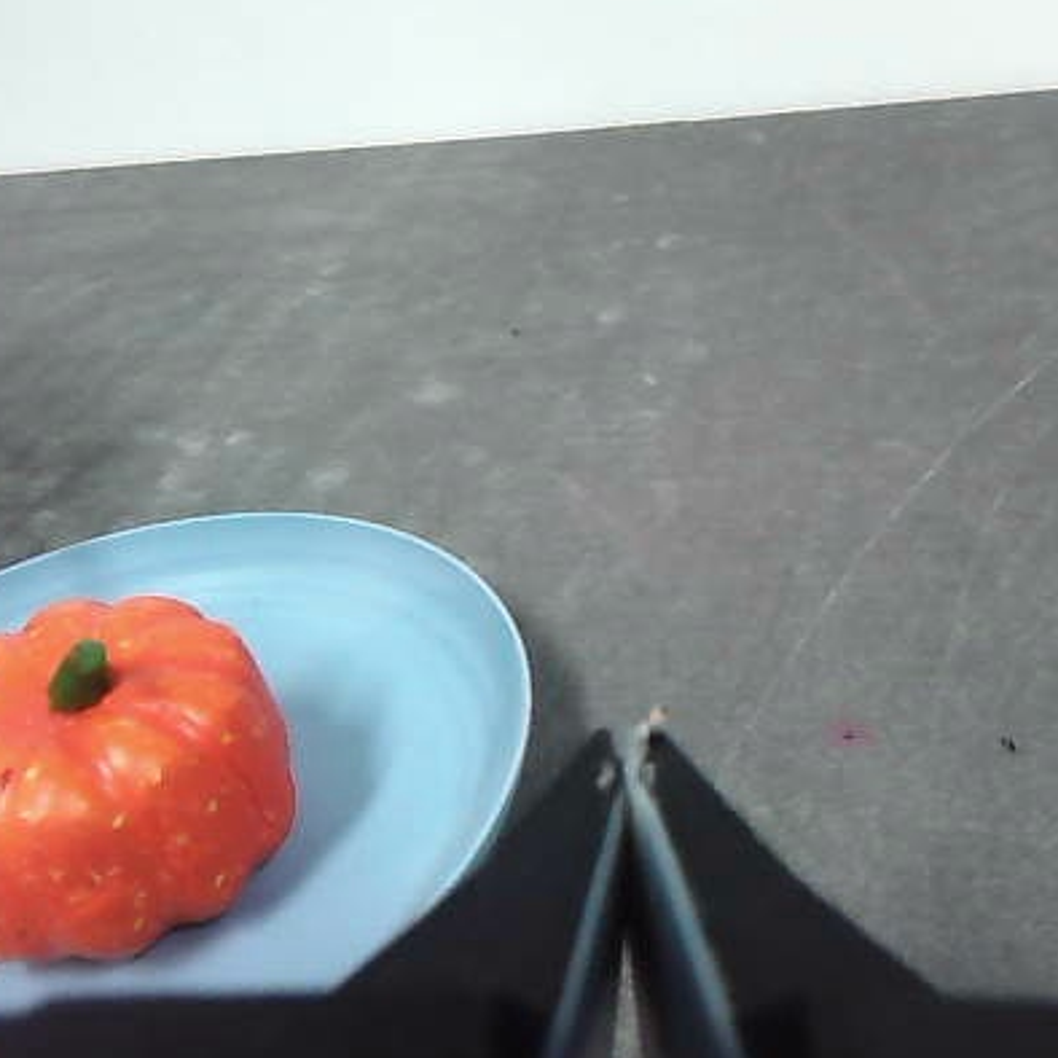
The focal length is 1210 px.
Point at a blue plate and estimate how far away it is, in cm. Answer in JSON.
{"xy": [396, 664], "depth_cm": 33.2}
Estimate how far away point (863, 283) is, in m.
0.52
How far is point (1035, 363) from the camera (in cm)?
44.0
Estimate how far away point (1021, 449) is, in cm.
39.3
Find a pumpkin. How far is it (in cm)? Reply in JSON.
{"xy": [89, 788], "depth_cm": 23.6}
